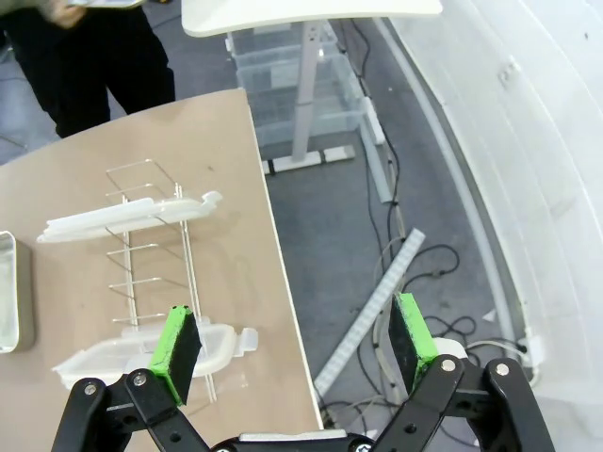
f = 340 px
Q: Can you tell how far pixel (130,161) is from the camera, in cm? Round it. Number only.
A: 51
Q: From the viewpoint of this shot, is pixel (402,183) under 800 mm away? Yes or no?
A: no
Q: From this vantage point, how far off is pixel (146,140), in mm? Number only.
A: 530
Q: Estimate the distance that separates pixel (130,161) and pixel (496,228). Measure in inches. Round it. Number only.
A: 55
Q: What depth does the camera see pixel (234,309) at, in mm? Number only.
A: 448
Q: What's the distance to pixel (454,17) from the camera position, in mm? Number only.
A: 1207
